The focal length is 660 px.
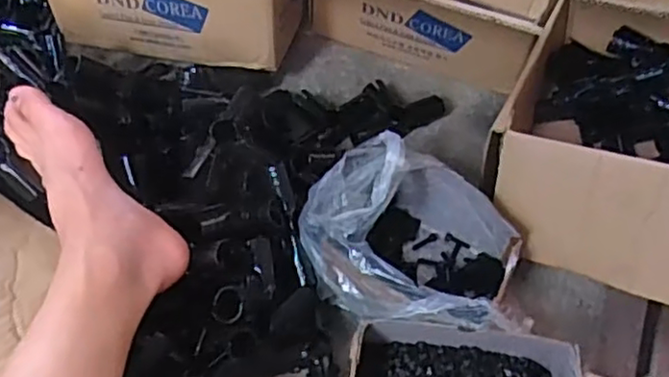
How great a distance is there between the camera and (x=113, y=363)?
0.55 meters

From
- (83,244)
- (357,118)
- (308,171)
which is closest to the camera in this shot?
(83,244)

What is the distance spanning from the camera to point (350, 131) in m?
0.88

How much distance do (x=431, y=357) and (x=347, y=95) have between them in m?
0.41

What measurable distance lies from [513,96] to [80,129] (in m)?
0.47

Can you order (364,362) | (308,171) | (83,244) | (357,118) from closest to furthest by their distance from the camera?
(83,244) → (364,362) → (308,171) → (357,118)

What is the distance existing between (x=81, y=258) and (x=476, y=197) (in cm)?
41.6

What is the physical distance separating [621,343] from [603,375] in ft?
0.15

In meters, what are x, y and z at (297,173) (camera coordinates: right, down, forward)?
(-0.040, -0.016, 0.717)

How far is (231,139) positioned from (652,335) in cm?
49.8

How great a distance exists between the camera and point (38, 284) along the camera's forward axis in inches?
24.52

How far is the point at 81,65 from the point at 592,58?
0.65 metres

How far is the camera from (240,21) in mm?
845

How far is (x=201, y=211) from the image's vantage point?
0.68 metres

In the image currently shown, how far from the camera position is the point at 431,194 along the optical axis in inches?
30.96

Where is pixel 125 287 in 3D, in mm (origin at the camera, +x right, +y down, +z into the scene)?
(-183, 86, 582)

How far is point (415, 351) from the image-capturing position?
66.0 cm

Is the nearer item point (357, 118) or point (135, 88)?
point (135, 88)

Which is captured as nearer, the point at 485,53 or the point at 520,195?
the point at 520,195

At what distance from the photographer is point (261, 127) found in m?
0.76

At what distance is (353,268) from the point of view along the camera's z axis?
0.63 meters

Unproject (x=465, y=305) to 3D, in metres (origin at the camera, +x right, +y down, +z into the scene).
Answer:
(0.125, 0.111, 0.632)

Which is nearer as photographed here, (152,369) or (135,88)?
(152,369)
